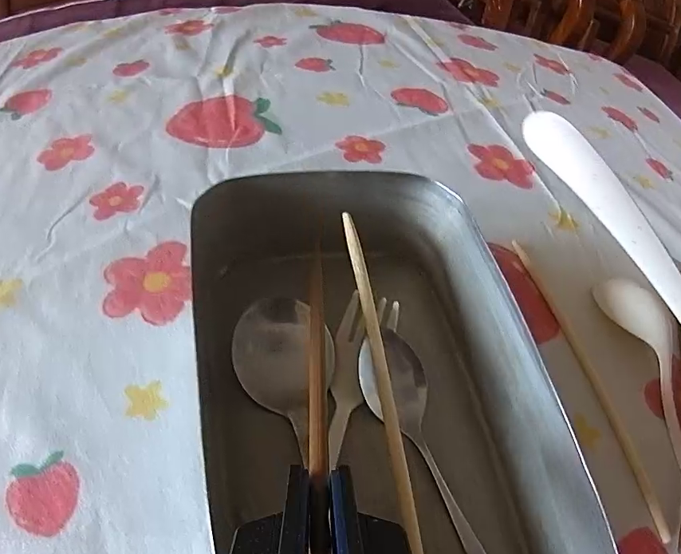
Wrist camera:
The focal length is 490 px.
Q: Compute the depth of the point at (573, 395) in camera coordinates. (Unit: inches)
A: 8.8 in
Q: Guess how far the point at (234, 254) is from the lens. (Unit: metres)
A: 0.233 m
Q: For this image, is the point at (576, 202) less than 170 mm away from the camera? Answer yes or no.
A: no
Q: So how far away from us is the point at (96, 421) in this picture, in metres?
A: 0.181 m
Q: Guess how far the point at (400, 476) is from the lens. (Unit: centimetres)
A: 16.3 cm
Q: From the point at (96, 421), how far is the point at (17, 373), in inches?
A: 2.0 in
